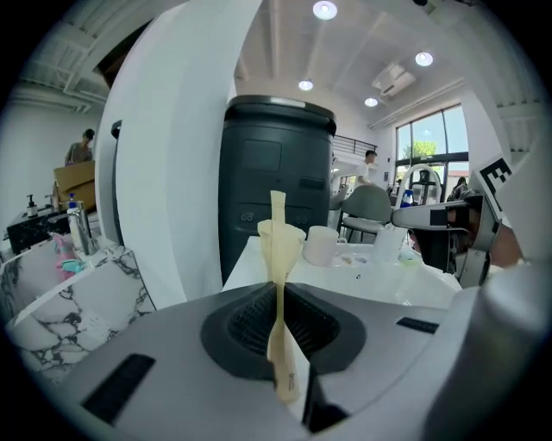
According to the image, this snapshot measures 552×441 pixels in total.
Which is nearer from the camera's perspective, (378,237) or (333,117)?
(378,237)

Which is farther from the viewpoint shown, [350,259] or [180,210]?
[350,259]

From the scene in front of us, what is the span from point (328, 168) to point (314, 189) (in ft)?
0.42

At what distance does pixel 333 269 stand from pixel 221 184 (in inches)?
20.03

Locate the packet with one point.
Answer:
(279, 251)

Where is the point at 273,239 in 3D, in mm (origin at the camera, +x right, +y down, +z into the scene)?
(-4, 19, 117)

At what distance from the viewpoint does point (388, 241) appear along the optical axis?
346 mm

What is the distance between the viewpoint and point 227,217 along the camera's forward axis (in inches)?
20.50

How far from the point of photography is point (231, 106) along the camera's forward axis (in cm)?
38.6

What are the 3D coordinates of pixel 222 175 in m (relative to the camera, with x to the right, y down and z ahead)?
(-0.229, -0.178, 0.494)

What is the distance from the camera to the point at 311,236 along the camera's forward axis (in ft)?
1.12

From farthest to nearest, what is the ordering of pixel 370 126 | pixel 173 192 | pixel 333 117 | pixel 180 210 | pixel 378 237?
pixel 370 126 → pixel 333 117 → pixel 378 237 → pixel 180 210 → pixel 173 192

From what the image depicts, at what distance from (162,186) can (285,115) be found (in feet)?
1.64

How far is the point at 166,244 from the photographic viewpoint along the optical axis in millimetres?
228

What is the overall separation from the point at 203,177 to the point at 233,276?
11.02 inches

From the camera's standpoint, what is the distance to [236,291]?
84mm

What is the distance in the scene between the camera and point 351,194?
3.304ft

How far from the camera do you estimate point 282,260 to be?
11.0cm
